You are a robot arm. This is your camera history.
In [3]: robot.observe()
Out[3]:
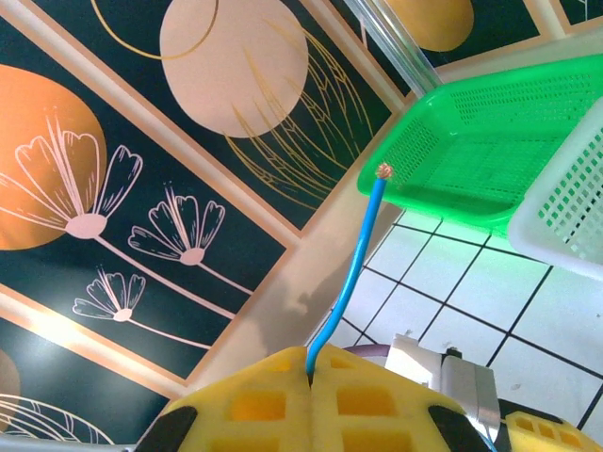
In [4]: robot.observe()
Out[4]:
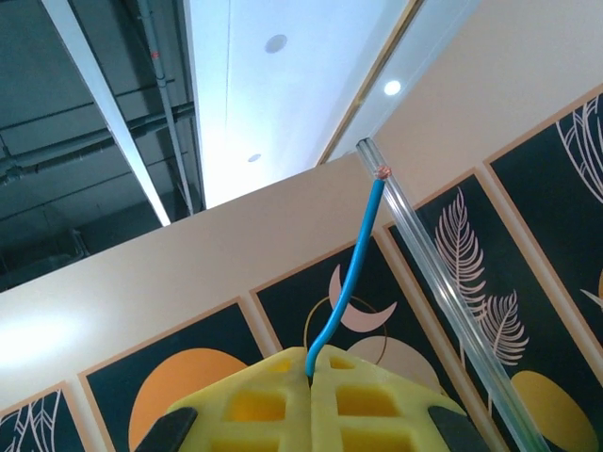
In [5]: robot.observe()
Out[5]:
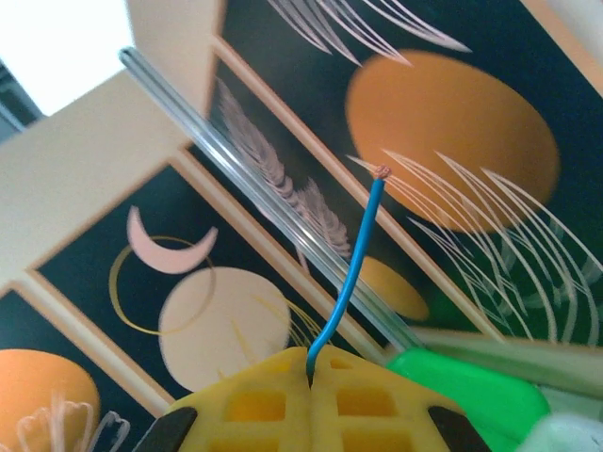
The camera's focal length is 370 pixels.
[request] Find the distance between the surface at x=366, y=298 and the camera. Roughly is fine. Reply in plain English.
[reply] The depth of the surface at x=366, y=298 is 81 cm.
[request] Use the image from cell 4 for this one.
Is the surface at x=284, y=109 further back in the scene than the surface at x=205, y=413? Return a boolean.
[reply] true
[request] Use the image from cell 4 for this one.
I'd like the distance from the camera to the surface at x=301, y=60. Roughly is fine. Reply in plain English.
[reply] The distance between the camera and the surface at x=301, y=60 comes out to 207 cm.
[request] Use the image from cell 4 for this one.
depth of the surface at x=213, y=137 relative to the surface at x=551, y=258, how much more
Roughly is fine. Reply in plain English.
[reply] How much farther the surface at x=213, y=137 is than the surface at x=551, y=258 from the camera: 190 cm.
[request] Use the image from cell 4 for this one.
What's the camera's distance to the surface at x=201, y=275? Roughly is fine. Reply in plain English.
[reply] From where the picture was taken, the surface at x=201, y=275 is about 77 cm away.
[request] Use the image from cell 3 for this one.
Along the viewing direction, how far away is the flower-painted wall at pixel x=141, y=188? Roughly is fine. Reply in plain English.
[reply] The distance from the camera to the flower-painted wall at pixel x=141, y=188 is 60 cm.
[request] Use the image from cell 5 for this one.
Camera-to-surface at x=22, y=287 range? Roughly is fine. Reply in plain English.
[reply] The surface at x=22, y=287 has a depth from the camera of 64 cm.
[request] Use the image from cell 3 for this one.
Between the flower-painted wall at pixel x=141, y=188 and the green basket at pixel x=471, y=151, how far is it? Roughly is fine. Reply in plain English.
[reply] As the crow flies, the green basket at pixel x=471, y=151 to the flower-painted wall at pixel x=141, y=188 is 57 cm.
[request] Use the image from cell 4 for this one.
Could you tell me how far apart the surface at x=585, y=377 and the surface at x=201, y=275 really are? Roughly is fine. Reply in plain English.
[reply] The direct distance between the surface at x=585, y=377 and the surface at x=201, y=275 works out to 73 cm.
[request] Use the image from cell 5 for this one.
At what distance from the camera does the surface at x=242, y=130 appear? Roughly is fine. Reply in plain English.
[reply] Along the camera's viewing axis, the surface at x=242, y=130 is 68 cm out.
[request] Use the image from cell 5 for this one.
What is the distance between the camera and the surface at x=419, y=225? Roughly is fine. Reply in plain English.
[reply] Seen from the camera, the surface at x=419, y=225 lies at a depth of 51 cm.
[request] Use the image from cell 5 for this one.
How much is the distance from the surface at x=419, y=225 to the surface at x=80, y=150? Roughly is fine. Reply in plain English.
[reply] The surface at x=80, y=150 lies at a distance from the surface at x=419, y=225 of about 63 cm.
